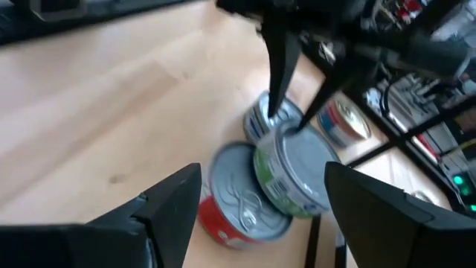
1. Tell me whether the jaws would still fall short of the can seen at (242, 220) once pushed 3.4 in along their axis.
No
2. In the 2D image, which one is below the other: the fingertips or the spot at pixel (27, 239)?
The spot at pixel (27, 239)
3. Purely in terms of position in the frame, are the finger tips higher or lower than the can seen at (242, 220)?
Higher
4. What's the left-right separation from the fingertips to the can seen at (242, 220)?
0.3 in left
